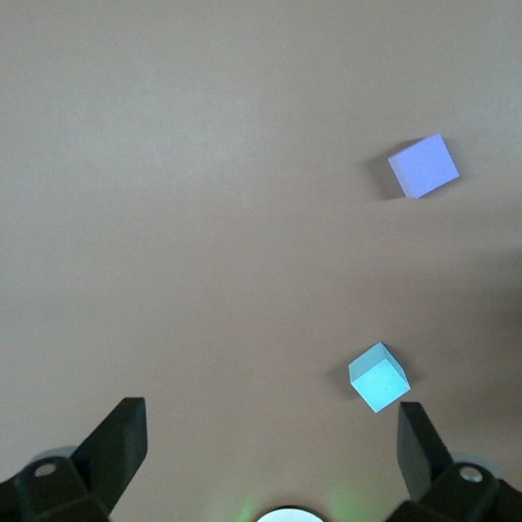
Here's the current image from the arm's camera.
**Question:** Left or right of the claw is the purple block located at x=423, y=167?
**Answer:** Right

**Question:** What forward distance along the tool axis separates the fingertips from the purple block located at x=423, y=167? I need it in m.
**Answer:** 0.377 m

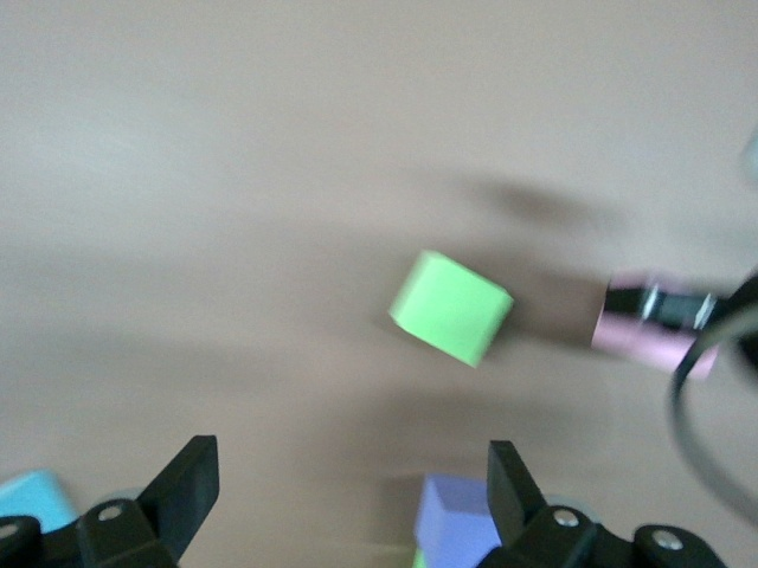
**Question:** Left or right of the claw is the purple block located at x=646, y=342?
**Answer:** Right

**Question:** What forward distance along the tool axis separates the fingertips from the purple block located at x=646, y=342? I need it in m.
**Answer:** 0.161 m

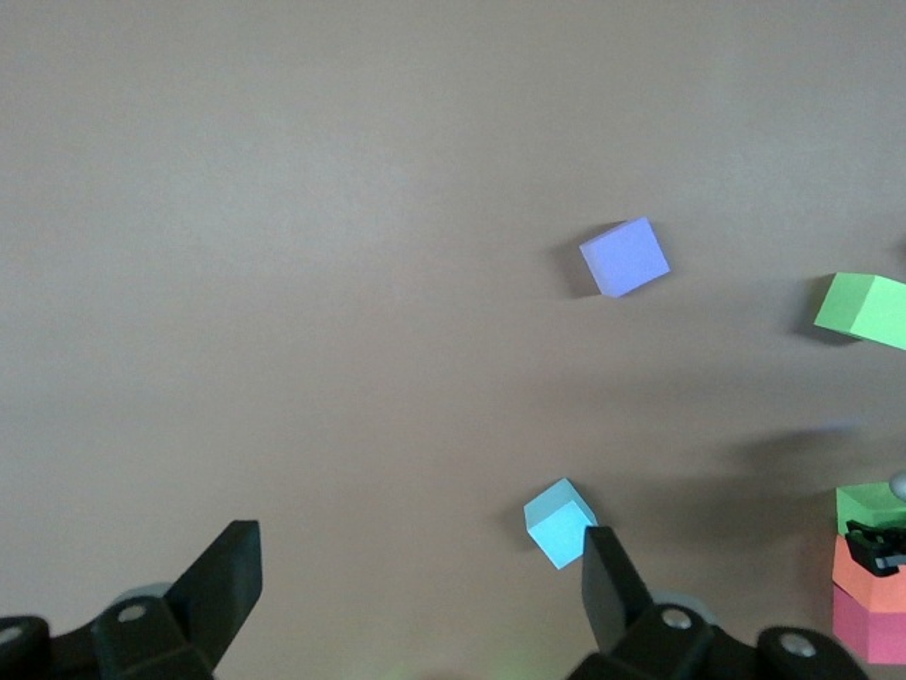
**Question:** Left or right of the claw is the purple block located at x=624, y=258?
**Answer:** Right

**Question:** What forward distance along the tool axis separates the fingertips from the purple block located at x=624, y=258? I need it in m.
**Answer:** 0.384 m

